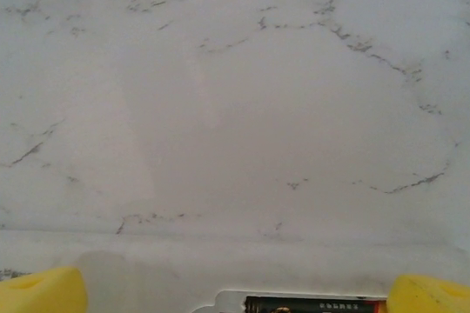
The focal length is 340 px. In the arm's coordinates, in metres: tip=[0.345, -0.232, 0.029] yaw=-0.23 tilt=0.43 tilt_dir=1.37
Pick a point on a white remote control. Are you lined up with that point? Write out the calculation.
White remote control: pixel (150, 280)
Spot straight below the gripper: (239, 288)
Offset right in the picture ≈ -0.026 m
Offset up in the picture ≈ 0.001 m
Picture right, in the arm's axes = (cos(yaw), sin(yaw)) = (cos(-0.23), sin(-0.23)) = (0.974, -0.228)
Picture up, in the arm's axes = (-sin(yaw), cos(yaw)) = (0.228, 0.974)
Move = offset right × picture right + offset up × picture up = -0.026 × (0.974, -0.228) + 0.001 × (0.228, 0.974) = (-0.025, 0.007) m
Target = tip + move = (0.345, -0.232) + (-0.025, 0.007) = (0.320, -0.225) m
Distance to move = √((-0.025)² + 0.007²) = 0.026 m
Lined up (within 0.02 m)? 0.026 ≥ 0.02, so no
